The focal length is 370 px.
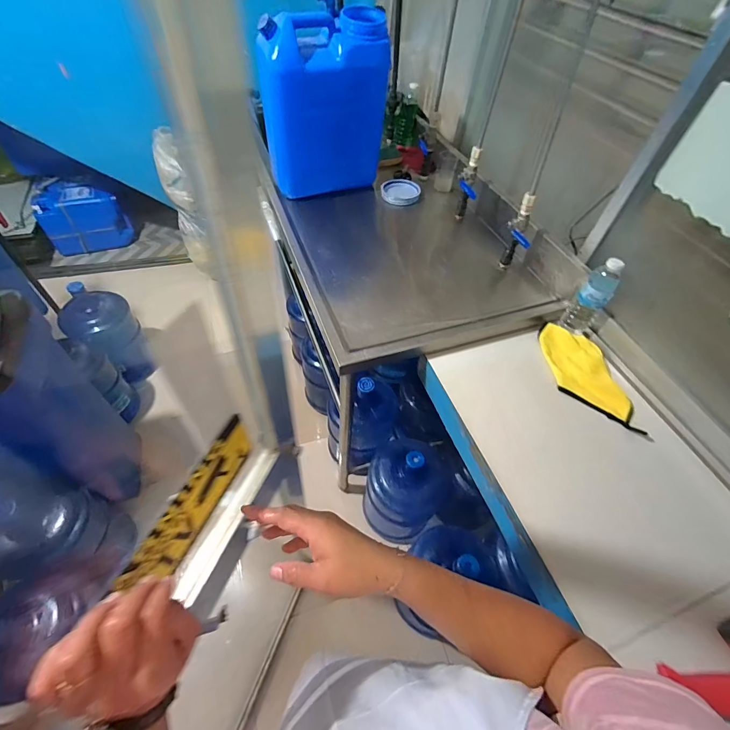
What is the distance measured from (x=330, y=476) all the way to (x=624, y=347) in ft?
3.709

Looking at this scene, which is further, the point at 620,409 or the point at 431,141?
the point at 431,141

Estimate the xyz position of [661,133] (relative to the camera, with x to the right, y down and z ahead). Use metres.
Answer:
(0.544, -0.426, 0.679)

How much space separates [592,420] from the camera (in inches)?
31.16

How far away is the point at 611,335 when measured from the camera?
2.841 feet

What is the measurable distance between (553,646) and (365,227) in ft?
3.363

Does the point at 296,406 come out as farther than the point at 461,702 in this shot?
Yes

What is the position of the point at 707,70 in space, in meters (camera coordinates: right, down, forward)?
(0.552, -0.476, 0.597)

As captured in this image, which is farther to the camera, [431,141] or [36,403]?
[431,141]

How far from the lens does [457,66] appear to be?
120.3 cm

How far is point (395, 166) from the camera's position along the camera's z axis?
1343 millimetres

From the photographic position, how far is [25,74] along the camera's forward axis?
168.8 centimetres

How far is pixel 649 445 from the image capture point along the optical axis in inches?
29.42

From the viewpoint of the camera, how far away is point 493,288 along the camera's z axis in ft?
3.304

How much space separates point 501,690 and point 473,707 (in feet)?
0.094

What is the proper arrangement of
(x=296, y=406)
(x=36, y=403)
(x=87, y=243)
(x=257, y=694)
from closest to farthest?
(x=36, y=403) < (x=257, y=694) < (x=296, y=406) < (x=87, y=243)

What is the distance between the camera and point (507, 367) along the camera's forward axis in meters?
0.854

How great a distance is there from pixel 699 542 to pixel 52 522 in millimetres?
1529

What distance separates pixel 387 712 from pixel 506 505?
42.4 cm

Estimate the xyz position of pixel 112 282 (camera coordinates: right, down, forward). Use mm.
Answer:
(-1292, -422, 1892)

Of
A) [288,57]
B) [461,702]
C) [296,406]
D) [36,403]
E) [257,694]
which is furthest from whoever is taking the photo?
[296,406]

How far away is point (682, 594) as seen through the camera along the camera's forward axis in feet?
1.907

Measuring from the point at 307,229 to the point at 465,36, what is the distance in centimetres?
77.9
